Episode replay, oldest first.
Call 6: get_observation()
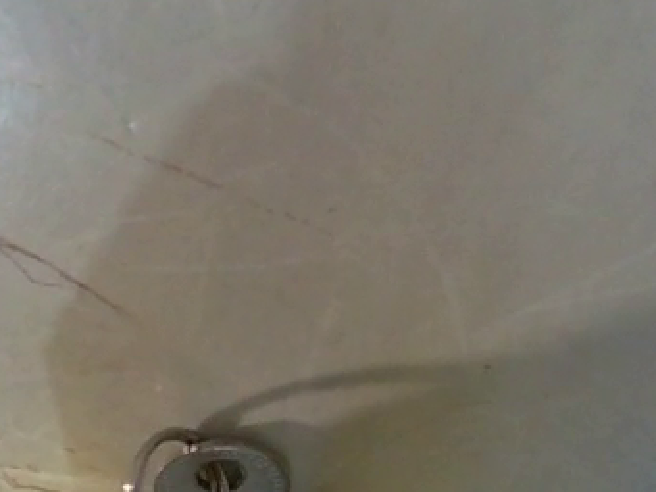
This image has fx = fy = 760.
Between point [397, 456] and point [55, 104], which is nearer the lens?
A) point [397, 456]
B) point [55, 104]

B) point [55, 104]

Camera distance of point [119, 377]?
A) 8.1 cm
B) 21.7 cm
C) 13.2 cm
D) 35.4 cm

A) 8.1 cm

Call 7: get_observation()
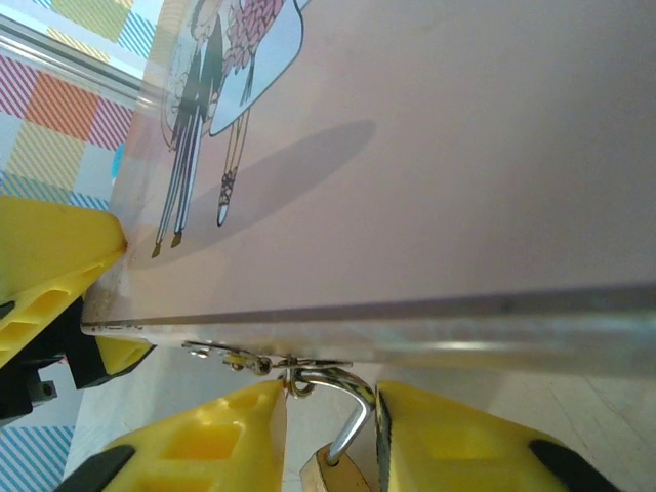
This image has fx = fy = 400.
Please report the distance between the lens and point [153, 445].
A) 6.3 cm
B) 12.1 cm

A) 6.3 cm

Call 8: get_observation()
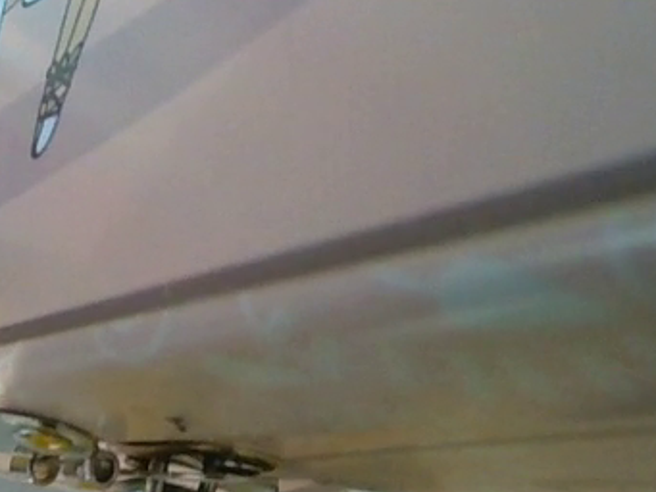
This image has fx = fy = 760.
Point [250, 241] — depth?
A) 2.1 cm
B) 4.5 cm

B) 4.5 cm

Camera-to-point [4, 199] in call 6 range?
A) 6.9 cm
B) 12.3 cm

A) 6.9 cm

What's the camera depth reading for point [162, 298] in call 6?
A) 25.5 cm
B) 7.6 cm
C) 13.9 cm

B) 7.6 cm

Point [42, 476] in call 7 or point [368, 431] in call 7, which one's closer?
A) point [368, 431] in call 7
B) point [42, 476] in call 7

A) point [368, 431] in call 7

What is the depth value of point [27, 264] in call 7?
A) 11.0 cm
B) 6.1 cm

A) 11.0 cm

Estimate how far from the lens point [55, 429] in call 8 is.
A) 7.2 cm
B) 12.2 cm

A) 7.2 cm

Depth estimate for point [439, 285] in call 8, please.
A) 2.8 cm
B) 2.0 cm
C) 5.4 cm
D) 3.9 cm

D) 3.9 cm

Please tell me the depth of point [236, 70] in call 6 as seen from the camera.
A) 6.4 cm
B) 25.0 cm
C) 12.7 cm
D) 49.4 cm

A) 6.4 cm

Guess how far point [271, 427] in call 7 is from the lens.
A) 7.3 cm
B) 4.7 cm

A) 7.3 cm

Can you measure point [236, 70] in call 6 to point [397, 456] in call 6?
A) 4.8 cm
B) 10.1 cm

A) 4.8 cm

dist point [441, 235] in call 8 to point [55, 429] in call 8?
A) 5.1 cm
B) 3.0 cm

A) 5.1 cm

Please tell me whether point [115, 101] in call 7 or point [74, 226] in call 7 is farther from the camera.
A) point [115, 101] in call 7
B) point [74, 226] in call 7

A) point [115, 101] in call 7

